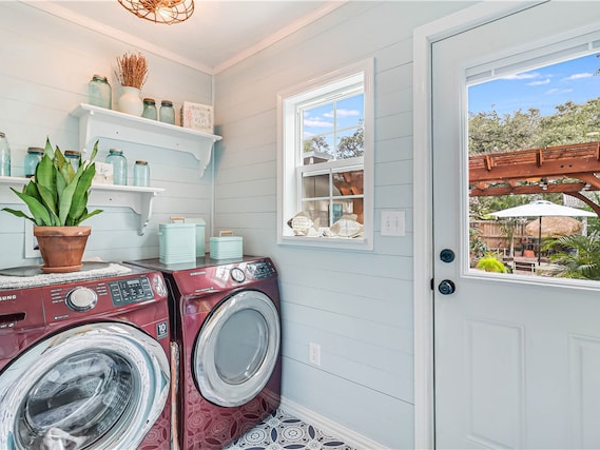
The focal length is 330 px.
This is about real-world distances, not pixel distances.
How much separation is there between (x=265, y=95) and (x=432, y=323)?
1.71 metres

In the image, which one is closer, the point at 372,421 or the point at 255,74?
the point at 372,421

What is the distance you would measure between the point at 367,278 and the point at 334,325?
35cm

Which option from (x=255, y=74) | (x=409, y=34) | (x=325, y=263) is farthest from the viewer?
(x=255, y=74)

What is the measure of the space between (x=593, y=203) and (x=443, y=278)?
1.96 ft

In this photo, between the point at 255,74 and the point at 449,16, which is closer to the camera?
the point at 449,16

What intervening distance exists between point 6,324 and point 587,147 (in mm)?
2125

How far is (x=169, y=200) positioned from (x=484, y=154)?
6.41 ft

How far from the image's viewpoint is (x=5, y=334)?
110cm

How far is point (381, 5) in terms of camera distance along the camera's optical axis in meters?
1.66

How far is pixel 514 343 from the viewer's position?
1.34 metres

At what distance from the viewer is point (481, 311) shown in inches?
55.6

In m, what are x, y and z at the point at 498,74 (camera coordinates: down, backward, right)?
(-0.62, -1.38, 0.82)

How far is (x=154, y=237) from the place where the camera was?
7.47 ft

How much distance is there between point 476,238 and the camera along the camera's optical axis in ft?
4.71

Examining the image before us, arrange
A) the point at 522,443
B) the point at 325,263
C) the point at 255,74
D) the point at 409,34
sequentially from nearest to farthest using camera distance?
1. the point at 522,443
2. the point at 409,34
3. the point at 325,263
4. the point at 255,74

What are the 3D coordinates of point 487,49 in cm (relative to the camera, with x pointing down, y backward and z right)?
(-73, -138, 77)

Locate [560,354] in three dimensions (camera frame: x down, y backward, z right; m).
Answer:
(0.48, -1.24, 0.97)

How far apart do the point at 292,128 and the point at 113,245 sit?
53.5 inches

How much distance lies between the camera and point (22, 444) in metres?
1.17

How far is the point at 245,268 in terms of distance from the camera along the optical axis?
1907mm

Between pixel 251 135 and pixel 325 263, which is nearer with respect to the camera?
pixel 325 263

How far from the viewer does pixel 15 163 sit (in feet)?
5.71
